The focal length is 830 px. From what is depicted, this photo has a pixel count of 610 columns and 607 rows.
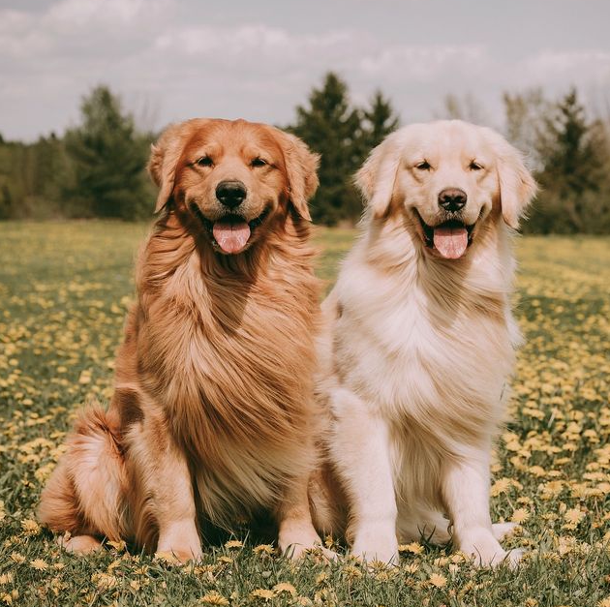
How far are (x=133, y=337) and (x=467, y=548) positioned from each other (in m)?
1.68

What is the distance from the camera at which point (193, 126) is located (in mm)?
3643

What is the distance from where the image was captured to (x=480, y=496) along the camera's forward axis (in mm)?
3522

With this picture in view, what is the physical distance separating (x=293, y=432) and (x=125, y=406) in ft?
2.42

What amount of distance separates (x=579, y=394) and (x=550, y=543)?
108 inches

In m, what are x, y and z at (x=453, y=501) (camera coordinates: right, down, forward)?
(0.64, 0.86, 3.57)

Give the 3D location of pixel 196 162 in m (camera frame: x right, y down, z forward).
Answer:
(-0.46, -0.60, 3.52)

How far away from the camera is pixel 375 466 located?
3.47 metres

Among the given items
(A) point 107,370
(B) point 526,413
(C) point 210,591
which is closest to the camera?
(C) point 210,591

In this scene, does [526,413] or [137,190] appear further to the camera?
[137,190]

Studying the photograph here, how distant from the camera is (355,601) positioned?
109 inches

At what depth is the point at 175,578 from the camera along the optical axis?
300 cm

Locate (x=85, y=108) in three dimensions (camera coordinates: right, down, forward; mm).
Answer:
(-12499, -11086, 47535)

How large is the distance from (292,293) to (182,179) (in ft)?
2.22

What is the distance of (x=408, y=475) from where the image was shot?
365 centimetres

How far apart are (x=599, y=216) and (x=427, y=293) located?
135 ft

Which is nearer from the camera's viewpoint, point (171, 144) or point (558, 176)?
point (171, 144)

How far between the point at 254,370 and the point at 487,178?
1302 mm

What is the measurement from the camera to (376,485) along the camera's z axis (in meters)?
3.45

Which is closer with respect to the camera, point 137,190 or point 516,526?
point 516,526

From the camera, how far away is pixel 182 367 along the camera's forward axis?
11.1ft

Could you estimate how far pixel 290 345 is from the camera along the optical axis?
11.6ft

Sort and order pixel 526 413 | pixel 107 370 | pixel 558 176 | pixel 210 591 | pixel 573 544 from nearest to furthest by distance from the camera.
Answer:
pixel 210 591 → pixel 573 544 → pixel 526 413 → pixel 107 370 → pixel 558 176
